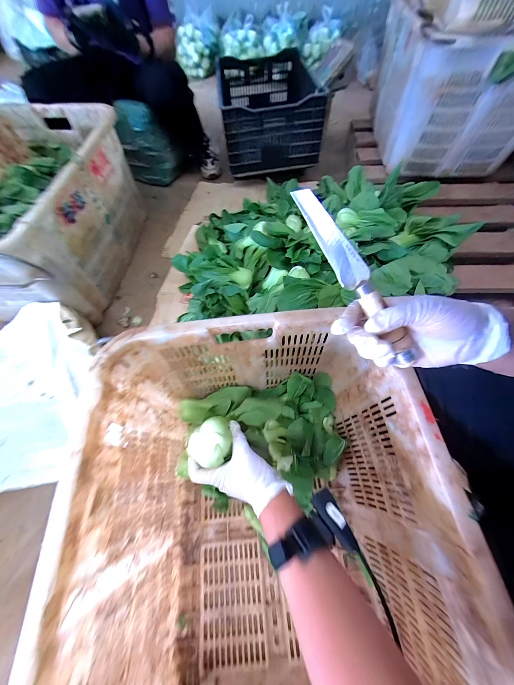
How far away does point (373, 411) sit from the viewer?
430 mm

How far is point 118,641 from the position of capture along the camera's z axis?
0.34 meters

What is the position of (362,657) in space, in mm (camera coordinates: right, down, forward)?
(87, 259, 198)

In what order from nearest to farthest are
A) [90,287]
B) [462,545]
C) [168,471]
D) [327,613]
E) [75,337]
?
[327,613] → [462,545] → [168,471] → [75,337] → [90,287]

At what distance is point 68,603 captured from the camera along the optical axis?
0.27 m

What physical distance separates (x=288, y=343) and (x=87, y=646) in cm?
46.7

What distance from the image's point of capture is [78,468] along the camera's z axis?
29.8 centimetres

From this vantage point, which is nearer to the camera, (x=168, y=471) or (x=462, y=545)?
(x=462, y=545)

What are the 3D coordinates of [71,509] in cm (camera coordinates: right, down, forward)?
(-21.8, 19.5, 28.1)

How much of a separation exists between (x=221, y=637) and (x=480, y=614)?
1.537 ft

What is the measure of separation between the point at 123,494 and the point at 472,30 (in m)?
1.24

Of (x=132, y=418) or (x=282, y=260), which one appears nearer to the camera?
(x=132, y=418)

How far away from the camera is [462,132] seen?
76.6 cm

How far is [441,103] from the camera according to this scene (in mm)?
708

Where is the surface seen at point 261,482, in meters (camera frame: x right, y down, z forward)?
(0.006, 0.187, 0.321)

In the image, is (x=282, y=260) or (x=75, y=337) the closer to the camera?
(x=282, y=260)

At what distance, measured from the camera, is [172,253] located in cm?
95.2

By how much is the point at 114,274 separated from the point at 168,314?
0.782ft

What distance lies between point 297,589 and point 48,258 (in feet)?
2.57

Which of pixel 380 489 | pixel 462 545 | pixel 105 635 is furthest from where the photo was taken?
pixel 380 489

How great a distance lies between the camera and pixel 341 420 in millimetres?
576

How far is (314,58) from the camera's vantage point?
5.112ft

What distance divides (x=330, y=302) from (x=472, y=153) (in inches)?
35.63
